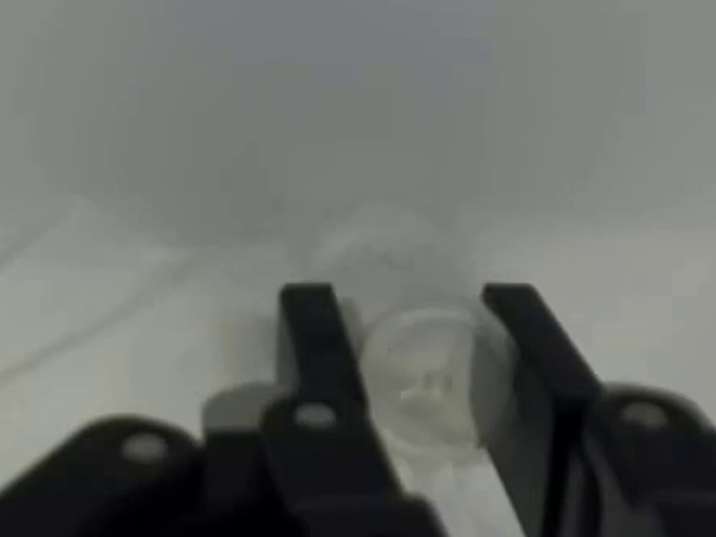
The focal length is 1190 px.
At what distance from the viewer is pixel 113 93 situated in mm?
174

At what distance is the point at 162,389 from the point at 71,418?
0.015 m

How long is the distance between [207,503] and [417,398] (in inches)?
2.18

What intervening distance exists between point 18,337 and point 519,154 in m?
0.083

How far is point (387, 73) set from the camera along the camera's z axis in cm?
18.3

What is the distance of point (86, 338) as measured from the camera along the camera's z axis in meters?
0.181

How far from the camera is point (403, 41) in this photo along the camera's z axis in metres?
0.182

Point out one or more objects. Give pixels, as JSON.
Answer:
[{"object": "clear cap", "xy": [435, 385]}]

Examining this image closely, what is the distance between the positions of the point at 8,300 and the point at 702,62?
114mm

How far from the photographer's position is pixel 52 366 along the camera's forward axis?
18.1cm

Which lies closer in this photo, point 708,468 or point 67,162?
point 708,468

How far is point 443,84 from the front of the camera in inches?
7.27

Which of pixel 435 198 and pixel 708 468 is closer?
pixel 708 468

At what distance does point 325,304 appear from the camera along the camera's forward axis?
6.29 inches

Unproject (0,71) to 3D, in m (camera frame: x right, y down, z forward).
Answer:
(-0.053, -0.029, 0.170)

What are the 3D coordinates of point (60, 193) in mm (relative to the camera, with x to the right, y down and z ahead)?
(-45, -11, 176)

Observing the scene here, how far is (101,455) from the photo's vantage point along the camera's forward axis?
116mm

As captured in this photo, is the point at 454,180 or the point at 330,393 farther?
the point at 454,180
